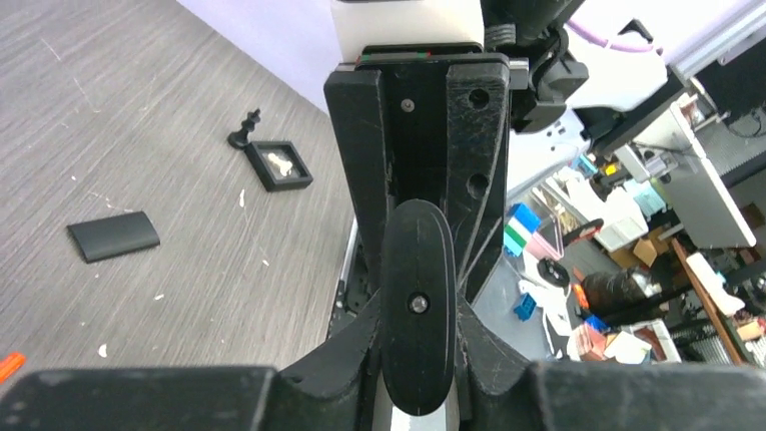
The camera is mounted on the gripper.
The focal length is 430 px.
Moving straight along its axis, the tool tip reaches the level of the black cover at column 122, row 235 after 18 cm.
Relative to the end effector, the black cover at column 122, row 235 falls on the left.
